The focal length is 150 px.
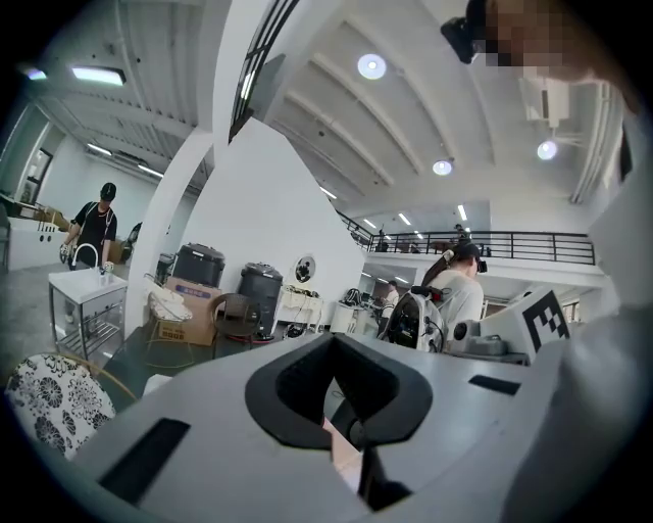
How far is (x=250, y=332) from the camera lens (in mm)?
1353

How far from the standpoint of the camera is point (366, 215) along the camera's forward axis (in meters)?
7.595

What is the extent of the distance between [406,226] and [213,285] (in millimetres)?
9157

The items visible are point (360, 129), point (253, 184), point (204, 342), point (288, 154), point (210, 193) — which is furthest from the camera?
point (360, 129)

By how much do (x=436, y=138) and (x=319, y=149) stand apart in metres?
4.247

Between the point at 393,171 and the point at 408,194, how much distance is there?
1.183m

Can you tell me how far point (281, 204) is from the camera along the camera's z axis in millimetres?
2564

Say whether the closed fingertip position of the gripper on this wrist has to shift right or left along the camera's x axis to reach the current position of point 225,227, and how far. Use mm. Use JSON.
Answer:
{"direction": "left", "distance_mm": 1570}

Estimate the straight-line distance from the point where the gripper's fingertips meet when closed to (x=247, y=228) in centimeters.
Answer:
256.9

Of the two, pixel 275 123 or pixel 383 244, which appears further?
pixel 383 244

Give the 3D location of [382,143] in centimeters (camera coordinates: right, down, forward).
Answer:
(186.5, -414.8, 454.0)

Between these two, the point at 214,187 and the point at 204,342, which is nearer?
the point at 204,342

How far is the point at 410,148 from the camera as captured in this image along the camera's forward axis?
4332mm

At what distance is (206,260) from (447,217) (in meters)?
8.660

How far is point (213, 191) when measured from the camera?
6.167 feet

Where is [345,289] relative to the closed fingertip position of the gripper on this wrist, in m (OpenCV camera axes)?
(0.382, 0.660, 3.603)

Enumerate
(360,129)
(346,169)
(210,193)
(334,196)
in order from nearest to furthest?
(210,193)
(360,129)
(346,169)
(334,196)

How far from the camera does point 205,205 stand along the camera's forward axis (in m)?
1.836

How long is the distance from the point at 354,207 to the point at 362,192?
3.397ft

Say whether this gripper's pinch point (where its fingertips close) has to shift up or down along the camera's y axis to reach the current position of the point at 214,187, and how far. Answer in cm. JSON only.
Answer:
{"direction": "up", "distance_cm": 115.4}

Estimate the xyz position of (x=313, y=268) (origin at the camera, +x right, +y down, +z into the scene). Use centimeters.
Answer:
(-31.5, 15.5, 307.9)

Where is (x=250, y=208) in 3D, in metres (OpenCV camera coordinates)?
(-1.264, -0.827, 2.246)

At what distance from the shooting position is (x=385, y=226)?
9073mm

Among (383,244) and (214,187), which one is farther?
(383,244)

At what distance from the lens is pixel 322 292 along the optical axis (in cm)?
327.1

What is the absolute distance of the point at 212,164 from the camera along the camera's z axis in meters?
1.784

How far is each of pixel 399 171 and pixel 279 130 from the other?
5050mm
